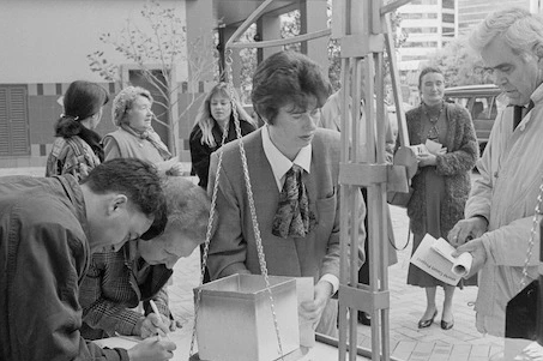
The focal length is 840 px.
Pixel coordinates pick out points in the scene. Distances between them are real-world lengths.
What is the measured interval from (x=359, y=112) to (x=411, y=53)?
40948 millimetres

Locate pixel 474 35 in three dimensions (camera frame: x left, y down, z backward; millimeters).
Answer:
(-563, -403, -2317)

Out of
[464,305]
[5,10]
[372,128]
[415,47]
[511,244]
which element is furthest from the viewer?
[415,47]

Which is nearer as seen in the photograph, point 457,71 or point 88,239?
point 88,239

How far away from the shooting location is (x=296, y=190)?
90.3 inches

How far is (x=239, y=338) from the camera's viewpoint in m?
1.75

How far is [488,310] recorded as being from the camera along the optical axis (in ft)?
7.75

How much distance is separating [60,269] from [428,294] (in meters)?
3.75

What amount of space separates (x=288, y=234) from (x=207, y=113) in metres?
2.76

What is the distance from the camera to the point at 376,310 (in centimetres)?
149

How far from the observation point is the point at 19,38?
564 inches

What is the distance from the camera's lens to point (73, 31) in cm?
1460

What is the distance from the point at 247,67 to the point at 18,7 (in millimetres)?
5229

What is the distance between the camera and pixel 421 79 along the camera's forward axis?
5103mm

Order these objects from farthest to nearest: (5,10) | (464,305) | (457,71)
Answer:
(457,71), (5,10), (464,305)

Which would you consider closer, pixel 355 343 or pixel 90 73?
pixel 355 343

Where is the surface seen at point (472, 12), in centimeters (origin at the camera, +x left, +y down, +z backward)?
(-966, -805, -4000)

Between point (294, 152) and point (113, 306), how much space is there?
25.8 inches

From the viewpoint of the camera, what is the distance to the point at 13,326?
1.53 m

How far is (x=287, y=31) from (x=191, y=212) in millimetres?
18670

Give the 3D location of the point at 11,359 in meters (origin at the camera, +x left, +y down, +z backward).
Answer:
(0.48, 0.33, -1.58)

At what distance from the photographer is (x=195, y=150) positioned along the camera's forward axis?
4896mm

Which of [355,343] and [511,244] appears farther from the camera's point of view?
[511,244]
